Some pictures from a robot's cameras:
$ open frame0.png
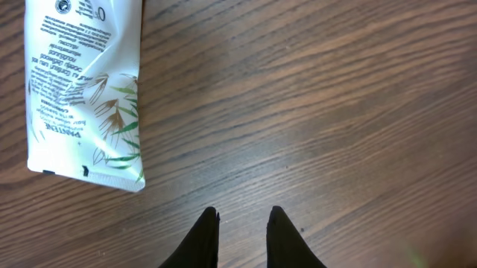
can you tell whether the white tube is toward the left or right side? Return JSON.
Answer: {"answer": "left"}
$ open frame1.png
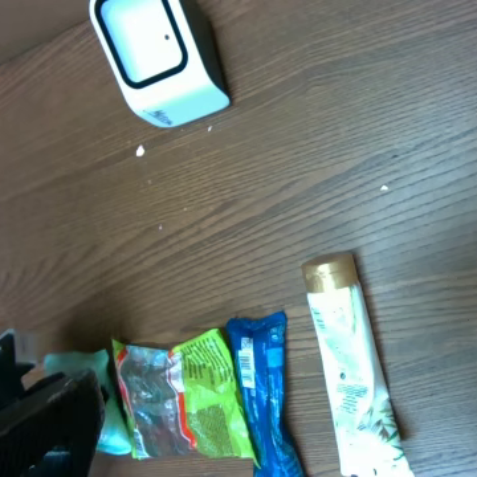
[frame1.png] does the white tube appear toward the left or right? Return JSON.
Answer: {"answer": "right"}
